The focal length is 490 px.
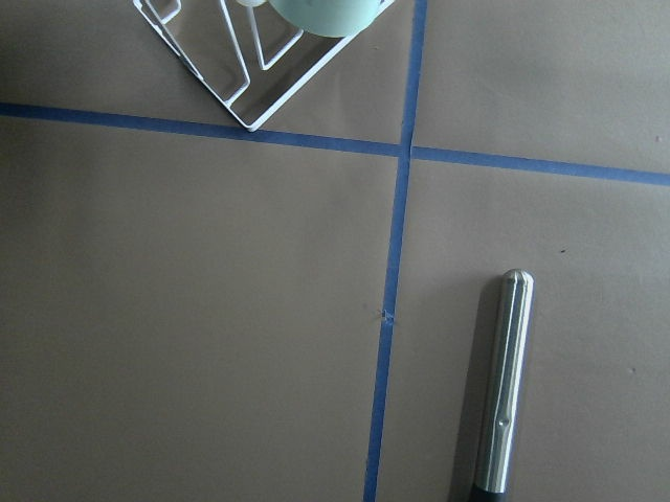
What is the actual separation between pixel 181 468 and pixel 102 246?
0.610 ft

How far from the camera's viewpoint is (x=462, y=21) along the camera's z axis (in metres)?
0.39

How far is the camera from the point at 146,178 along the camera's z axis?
14.89 inches

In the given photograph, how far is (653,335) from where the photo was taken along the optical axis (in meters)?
0.40

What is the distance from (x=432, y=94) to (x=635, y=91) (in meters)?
0.17

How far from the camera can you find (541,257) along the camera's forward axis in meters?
0.39

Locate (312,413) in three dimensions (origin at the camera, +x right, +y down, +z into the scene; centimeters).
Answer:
(-1.8, 12.8, 38.9)

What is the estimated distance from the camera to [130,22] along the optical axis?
374 mm

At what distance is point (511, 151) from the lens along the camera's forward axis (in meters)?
0.39

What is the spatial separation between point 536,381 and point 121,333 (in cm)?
33.4

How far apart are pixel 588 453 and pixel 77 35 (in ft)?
1.73

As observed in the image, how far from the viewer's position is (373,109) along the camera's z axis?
1.260ft

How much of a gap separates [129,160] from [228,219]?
3.49 inches

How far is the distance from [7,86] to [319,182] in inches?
9.86

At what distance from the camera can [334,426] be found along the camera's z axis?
15.36 inches

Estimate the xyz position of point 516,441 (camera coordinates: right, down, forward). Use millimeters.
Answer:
(148, 154, 398)

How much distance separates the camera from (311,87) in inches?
15.02

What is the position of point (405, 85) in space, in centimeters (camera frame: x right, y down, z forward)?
(5.5, -13.3, 38.5)
